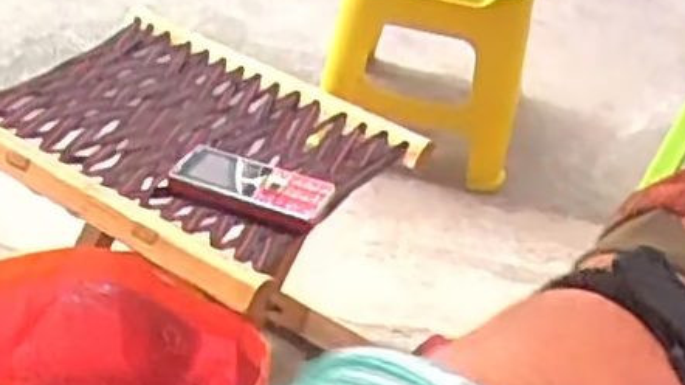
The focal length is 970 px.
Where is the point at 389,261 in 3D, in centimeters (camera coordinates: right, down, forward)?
(5.5, 8.1, 115.6)

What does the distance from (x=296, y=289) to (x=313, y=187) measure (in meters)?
0.33

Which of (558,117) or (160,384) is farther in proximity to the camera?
(558,117)

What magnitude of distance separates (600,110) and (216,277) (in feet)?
3.10

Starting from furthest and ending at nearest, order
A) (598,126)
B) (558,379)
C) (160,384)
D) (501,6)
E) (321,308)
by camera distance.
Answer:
(598,126) > (501,6) > (321,308) > (160,384) > (558,379)

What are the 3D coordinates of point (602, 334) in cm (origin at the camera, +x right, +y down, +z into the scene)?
(6.4, 3.5, 24.8)

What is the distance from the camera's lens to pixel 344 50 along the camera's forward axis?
1279 mm

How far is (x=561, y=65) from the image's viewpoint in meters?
1.55

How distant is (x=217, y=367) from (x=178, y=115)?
235 mm

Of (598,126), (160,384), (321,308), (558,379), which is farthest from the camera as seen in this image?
(598,126)

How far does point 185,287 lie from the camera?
706mm

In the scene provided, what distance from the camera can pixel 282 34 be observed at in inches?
59.86

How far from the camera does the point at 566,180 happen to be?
1350 mm

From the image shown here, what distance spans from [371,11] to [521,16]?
18.2cm

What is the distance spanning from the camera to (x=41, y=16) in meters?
1.49

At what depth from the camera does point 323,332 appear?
1.01 metres

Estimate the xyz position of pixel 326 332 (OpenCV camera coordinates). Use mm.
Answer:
(-17, 144, 1012)

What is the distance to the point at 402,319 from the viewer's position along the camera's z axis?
1080mm

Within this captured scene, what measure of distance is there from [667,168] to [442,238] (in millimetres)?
270

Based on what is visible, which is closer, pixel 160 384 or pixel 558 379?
pixel 558 379

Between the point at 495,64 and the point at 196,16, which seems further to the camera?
the point at 196,16

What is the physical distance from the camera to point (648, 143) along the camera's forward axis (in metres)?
1.40

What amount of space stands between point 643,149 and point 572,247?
278 mm
